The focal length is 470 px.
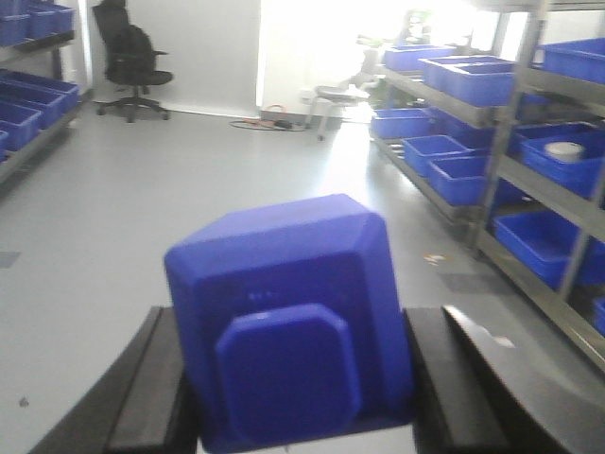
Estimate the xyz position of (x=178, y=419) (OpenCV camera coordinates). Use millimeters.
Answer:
(-20, 34, 76)

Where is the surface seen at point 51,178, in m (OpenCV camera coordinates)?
(-1.484, -0.196, 2.787)

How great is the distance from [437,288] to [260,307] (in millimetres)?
2153

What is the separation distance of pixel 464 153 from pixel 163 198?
70.96 inches

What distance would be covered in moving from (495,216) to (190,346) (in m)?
2.46

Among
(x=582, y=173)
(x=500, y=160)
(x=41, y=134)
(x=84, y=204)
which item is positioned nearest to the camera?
(x=582, y=173)

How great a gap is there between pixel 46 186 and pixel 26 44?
0.78m

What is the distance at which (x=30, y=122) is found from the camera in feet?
8.46

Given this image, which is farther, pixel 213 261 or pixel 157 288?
pixel 157 288

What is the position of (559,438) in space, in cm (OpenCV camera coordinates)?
(3.4, 3.0, 6.3)

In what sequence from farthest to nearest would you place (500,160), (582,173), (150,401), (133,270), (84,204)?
(84,204) > (500,160) > (133,270) > (582,173) > (150,401)

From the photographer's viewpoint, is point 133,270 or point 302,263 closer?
point 302,263

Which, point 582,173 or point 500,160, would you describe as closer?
point 582,173

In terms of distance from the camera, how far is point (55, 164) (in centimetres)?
299.7

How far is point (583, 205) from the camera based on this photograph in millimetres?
1710

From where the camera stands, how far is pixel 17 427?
125.3cm

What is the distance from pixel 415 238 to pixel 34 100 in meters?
2.58

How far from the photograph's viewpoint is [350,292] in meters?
0.08

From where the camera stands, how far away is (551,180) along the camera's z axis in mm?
1896

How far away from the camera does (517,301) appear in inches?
81.69

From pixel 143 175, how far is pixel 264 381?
3.12 m

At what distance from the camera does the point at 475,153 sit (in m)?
2.80

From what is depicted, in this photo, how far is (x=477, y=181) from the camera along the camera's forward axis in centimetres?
247.9
